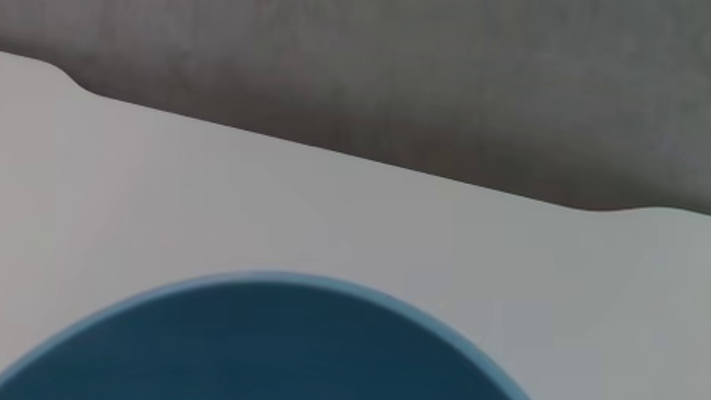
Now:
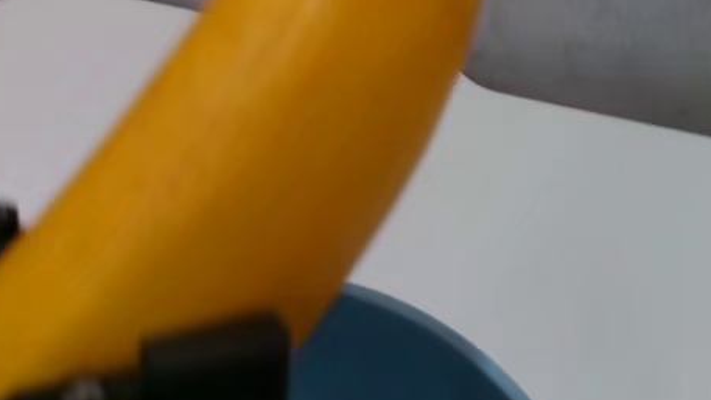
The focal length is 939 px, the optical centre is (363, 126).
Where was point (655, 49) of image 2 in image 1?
[246, 59]
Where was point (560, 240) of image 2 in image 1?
[126, 235]
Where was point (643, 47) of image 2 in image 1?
[236, 57]
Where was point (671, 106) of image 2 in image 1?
[263, 113]
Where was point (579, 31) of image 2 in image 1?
[180, 40]
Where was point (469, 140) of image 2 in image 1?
[60, 141]
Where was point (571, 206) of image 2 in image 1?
[145, 203]
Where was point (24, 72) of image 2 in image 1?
out of view
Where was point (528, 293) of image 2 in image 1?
[80, 285]
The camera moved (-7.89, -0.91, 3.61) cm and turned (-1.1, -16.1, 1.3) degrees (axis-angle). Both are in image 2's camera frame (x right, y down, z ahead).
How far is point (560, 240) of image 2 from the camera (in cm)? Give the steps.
Same point in image 1: (126, 235)
Lens distortion: small
Corrected for the turn = (126, 235) rotated by (1.1, 16.1, -1.3) degrees = (397, 216)
Shift in x = 397 - 560 = -163 px
Pixels from centre = 397 - 363 = 34 px
Depth = (focal length * move right - pixels from centre * move ahead) / shift = (939 * (-7.89) - 34 * 3.61) / (-163) = (-7408.71 - 122.74) / (-163) = -7531.45 / (-163) = 46.2 cm
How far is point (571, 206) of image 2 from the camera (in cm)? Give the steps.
Same point in image 1: (145, 203)
Lens distortion: small
Corrected for the turn = (145, 203) rotated by (1.1, 16.1, -1.3) degrees = (414, 185)
Shift in x = 414 - 571 = -157 px
Pixels from centre = 414 - 363 = 51 px
Depth = (focal length * move right - pixels from centre * move ahead) / shift = (939 * (-7.89) - 51 * 3.61) / (-157) = (-7408.71 - 184.11) / (-157) = -7592.82 / (-157) = 48.4 cm
